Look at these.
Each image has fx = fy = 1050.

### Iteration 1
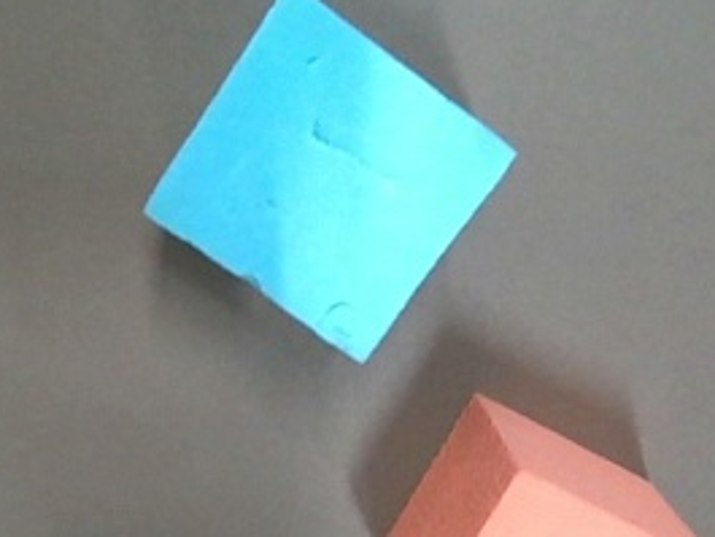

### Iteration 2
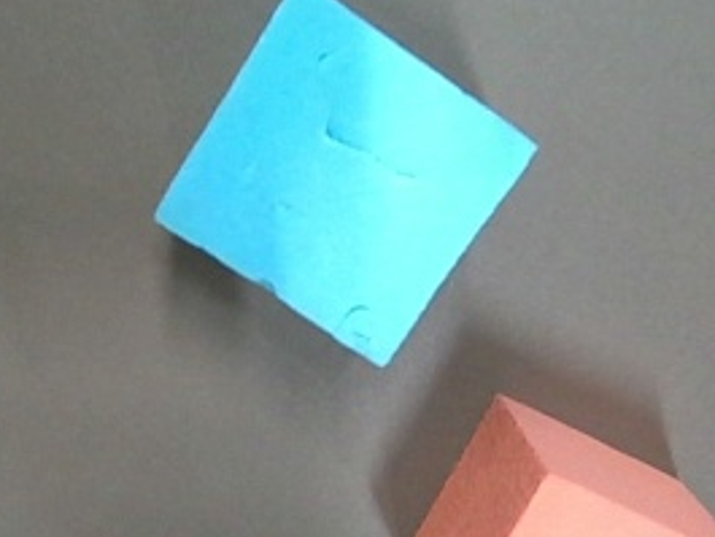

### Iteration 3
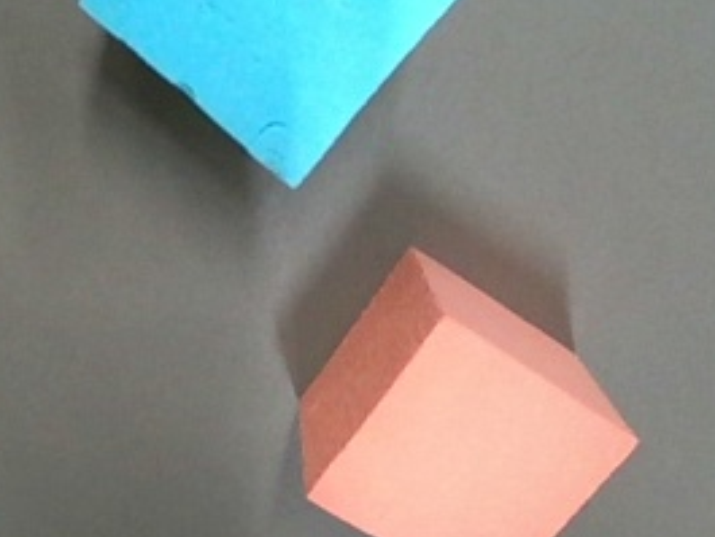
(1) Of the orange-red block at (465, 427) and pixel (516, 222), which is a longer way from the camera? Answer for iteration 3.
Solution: pixel (516, 222)

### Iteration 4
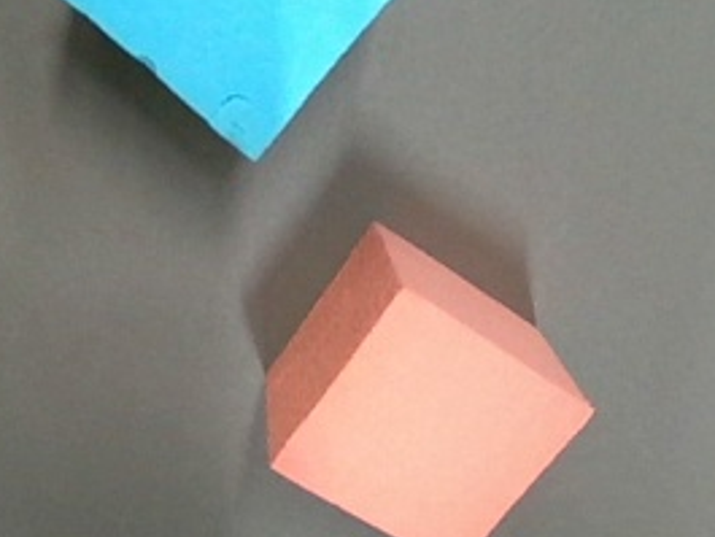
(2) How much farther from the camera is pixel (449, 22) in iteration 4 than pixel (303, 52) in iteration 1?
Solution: 2.7 in
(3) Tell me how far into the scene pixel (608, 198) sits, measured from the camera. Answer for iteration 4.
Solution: 12.5 in

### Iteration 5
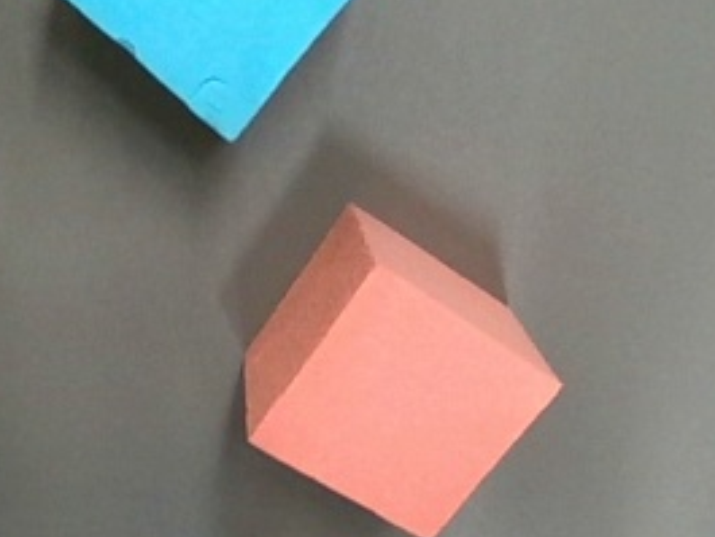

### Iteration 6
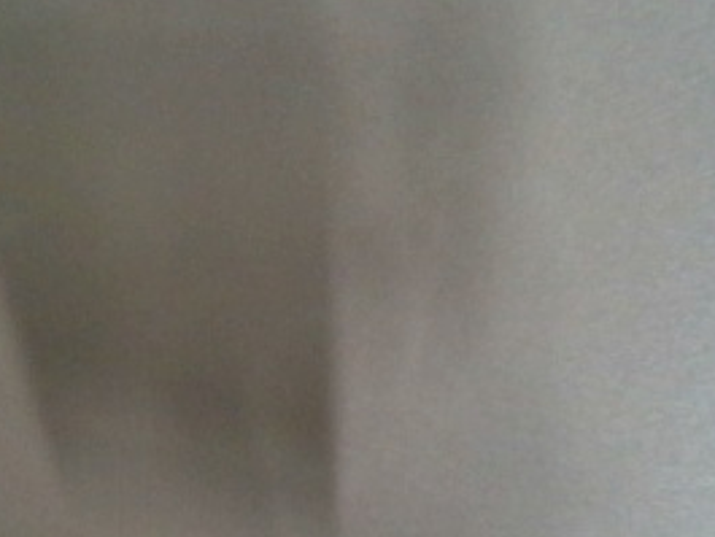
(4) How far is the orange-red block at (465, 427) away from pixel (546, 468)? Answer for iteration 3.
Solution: 0.9 in
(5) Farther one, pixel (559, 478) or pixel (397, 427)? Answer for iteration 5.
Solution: pixel (559, 478)
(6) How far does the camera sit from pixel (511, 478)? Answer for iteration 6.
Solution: 8.4 in
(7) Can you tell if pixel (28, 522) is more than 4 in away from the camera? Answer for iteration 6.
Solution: yes
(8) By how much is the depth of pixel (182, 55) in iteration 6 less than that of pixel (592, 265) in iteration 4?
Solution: 4.9 in
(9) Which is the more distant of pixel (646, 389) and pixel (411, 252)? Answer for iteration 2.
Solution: pixel (646, 389)
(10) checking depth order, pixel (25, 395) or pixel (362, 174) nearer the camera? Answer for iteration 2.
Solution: pixel (362, 174)
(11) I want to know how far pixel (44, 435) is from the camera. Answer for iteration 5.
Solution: 13.1 in
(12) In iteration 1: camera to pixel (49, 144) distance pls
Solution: 11.3 in
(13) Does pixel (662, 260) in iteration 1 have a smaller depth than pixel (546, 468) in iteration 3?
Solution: no
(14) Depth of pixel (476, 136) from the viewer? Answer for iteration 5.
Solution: 12.5 in
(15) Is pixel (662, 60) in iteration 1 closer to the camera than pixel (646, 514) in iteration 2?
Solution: no
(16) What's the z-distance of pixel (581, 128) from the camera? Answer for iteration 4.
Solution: 12.2 in
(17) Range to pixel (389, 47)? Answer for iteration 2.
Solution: 8.8 in
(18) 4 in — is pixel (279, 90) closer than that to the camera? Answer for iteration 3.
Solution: no
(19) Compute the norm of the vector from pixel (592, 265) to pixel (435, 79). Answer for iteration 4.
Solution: 2.9 in
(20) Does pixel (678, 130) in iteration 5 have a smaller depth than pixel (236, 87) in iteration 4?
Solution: no
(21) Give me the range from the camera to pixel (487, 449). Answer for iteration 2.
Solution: 11.3 in
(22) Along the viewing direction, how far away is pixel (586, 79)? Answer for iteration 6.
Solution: 7.4 in
